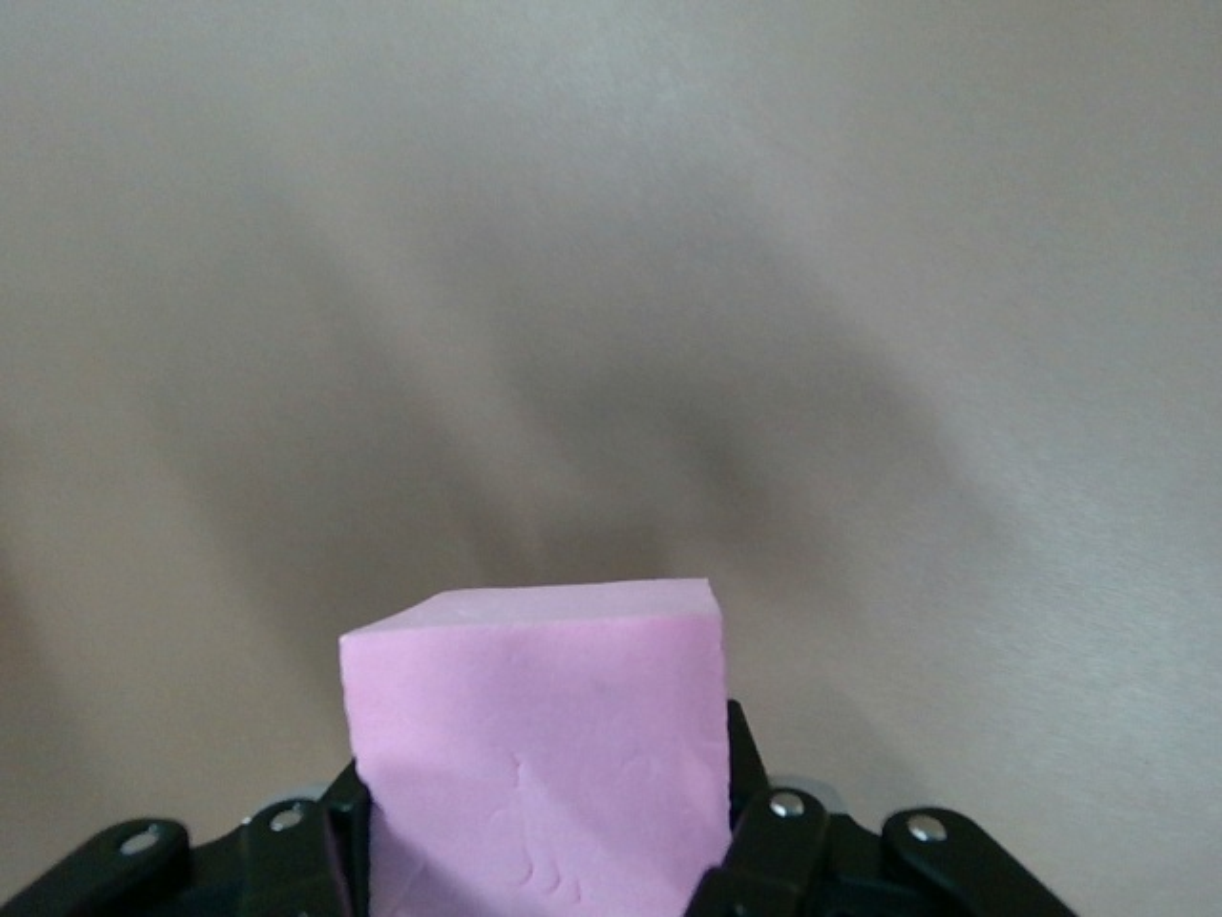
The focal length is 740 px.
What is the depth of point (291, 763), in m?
0.315
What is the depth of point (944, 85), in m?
0.232
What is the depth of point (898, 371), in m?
0.236
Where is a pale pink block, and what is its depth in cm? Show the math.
Pixel: (541, 746)
Edge pixels: (358, 764), (726, 745)
Apparent span = sqrt((726 - 358)**2 + (764 - 745)**2) = 368 px
True span ~ 5.8 cm
Depth = focal length * true span / apparent span = 740 * 5.8 / 368 = 11.7 cm
